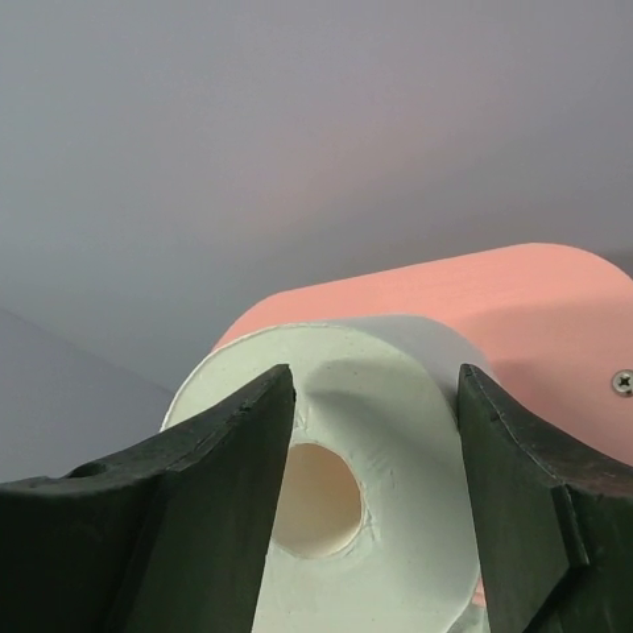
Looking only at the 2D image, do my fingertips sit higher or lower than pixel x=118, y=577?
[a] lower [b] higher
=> b
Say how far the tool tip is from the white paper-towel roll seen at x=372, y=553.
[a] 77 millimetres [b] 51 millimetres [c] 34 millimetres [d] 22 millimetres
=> b
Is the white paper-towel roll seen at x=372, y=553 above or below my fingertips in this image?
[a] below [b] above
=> a
